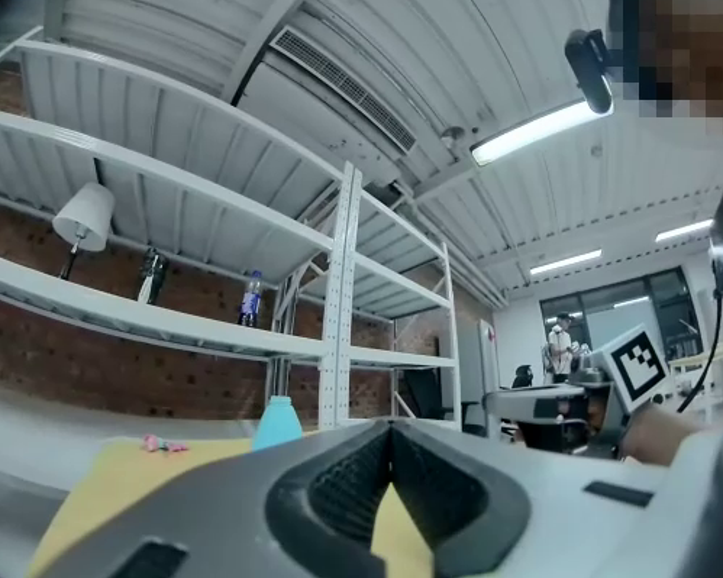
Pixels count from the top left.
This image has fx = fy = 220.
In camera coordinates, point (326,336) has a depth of 0.75 metres.
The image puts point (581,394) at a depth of 0.12 metres.
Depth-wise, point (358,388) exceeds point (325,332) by 0.79 metres.
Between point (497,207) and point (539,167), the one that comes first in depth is point (539,167).
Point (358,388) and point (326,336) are 1.00 metres apart.
